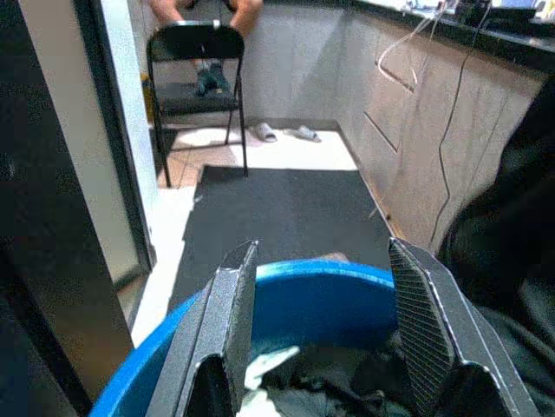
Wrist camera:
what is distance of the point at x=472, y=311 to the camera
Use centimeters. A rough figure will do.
around 7 cm
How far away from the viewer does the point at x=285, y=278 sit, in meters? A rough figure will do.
around 0.28 m
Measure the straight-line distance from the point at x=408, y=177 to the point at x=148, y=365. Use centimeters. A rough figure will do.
around 124 cm
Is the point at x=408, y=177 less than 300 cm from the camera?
yes
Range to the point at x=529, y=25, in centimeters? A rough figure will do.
around 91 cm
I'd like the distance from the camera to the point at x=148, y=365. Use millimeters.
around 205 mm
